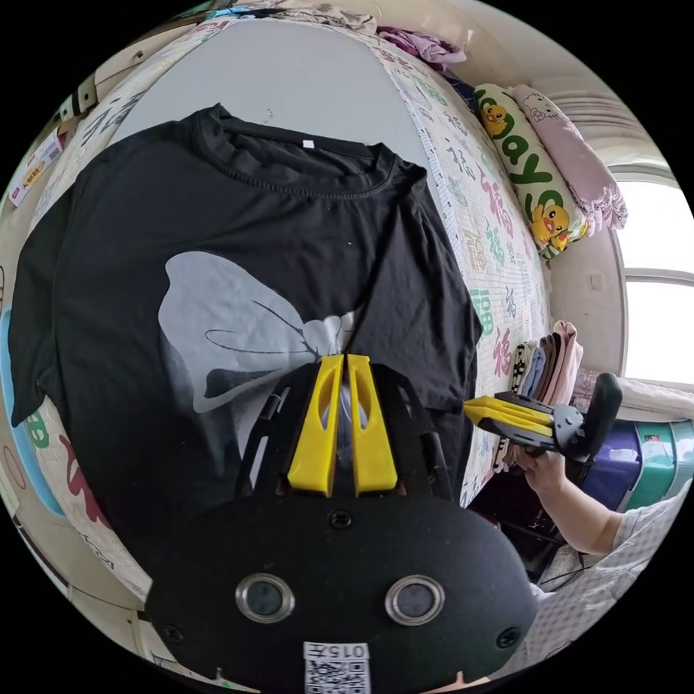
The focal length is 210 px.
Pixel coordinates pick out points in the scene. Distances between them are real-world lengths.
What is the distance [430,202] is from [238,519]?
0.357 meters

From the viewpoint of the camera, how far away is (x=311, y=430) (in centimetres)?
7.6

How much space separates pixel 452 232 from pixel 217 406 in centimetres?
39.6

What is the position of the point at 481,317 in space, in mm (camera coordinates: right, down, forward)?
(257, -58, 355)

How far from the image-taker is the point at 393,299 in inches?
8.46

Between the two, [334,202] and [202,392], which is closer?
[202,392]

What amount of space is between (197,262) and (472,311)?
13.39 inches

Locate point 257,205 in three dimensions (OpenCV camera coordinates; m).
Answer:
(-0.076, -0.119, 0.146)

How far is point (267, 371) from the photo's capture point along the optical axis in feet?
0.523

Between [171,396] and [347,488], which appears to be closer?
[171,396]

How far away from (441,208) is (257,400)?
37.8cm

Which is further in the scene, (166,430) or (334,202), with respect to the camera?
(334,202)

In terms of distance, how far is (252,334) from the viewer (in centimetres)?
15.3

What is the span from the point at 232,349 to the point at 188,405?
2.19 inches

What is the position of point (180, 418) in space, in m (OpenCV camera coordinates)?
(-0.126, 0.053, 0.124)

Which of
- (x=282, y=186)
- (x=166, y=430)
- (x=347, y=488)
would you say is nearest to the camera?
(x=166, y=430)

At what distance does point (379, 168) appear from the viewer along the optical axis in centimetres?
20.4

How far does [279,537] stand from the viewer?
3.9 centimetres

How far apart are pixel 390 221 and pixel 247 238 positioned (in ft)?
0.526

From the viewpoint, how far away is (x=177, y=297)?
0.123 meters

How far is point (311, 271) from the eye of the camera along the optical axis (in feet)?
0.572

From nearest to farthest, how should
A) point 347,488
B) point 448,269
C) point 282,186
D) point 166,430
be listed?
point 166,430
point 282,186
point 347,488
point 448,269

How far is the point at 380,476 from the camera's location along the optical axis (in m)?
0.060
